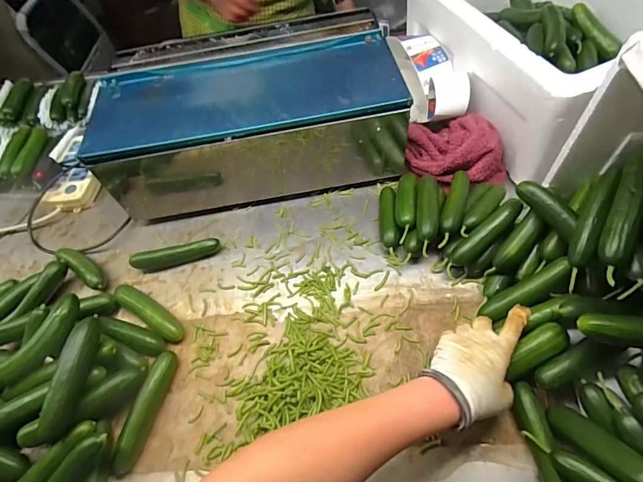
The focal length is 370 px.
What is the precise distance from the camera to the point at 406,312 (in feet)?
1.73

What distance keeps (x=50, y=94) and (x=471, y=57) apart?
0.90 metres

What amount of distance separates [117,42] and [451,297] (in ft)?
7.59

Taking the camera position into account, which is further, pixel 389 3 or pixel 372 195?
pixel 389 3

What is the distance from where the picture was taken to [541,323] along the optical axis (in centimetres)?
44.5

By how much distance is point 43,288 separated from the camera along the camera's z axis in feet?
1.89

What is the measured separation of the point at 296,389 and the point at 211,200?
36.2 centimetres

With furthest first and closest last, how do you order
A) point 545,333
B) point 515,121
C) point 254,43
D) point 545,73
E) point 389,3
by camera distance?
point 389,3
point 254,43
point 515,121
point 545,73
point 545,333

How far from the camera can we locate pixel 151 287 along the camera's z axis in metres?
0.60

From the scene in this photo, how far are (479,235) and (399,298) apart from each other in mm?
142

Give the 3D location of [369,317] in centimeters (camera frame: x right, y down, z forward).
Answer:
(6.9, 11.0, 52.7)

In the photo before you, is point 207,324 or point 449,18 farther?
point 449,18

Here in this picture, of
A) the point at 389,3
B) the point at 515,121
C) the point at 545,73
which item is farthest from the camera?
the point at 389,3

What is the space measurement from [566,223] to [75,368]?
2.032ft

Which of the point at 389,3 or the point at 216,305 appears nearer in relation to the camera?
the point at 216,305

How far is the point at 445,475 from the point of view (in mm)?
417

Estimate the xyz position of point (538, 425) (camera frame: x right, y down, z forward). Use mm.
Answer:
(240, 205, 408)

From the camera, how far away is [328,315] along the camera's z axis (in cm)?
53.2

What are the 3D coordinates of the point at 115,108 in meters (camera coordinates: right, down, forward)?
(-0.331, -0.213, 0.593)

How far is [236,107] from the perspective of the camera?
1.851 ft

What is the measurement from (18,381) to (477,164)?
72.1cm

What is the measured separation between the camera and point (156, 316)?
528 mm

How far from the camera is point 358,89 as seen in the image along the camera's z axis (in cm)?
55.5
